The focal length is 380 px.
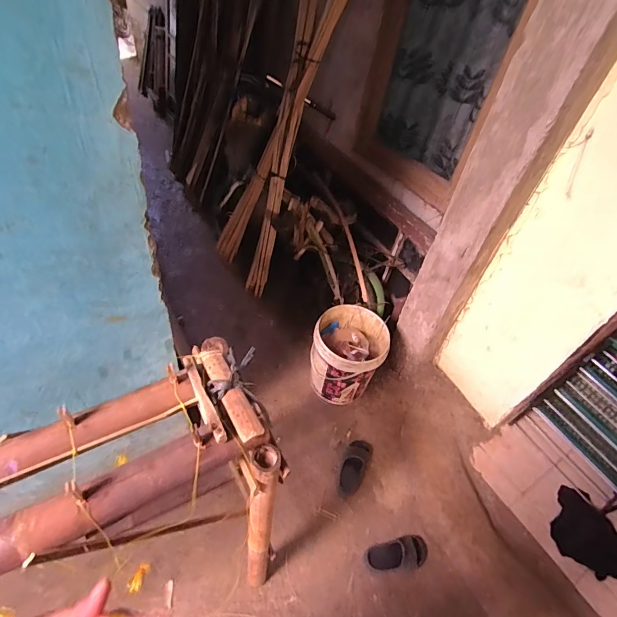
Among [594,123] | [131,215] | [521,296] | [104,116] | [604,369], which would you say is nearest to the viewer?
[104,116]

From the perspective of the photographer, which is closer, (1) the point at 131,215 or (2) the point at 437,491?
(1) the point at 131,215

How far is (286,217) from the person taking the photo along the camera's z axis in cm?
208.0

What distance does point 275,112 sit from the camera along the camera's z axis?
81.09 inches

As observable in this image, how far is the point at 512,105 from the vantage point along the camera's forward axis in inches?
41.51

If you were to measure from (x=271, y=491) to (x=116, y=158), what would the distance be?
2.201 ft

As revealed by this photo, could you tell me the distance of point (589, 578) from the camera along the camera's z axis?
140.7 centimetres

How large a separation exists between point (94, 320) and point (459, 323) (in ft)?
4.638

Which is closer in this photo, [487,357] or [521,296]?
[521,296]

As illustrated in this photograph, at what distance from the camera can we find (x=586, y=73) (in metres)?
0.915

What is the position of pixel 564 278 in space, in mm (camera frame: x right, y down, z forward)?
(844, -99, 1266)

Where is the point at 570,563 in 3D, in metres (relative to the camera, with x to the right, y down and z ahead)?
(0.986, 0.960, 1.447)

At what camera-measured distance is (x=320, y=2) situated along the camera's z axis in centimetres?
161.5

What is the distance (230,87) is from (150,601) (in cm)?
250.3

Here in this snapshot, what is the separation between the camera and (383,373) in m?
1.934

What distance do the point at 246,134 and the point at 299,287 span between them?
0.936 meters

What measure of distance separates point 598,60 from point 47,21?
44.51 inches

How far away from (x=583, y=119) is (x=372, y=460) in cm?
138.9

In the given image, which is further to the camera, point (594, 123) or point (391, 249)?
point (391, 249)

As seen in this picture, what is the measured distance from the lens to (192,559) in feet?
4.227

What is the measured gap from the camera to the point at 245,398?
0.704 meters

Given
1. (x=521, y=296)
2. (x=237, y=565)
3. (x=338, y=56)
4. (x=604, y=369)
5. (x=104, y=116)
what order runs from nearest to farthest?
(x=104, y=116) < (x=237, y=565) < (x=521, y=296) < (x=604, y=369) < (x=338, y=56)

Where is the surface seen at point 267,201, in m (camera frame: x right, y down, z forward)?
(-0.222, -0.574, 2.065)
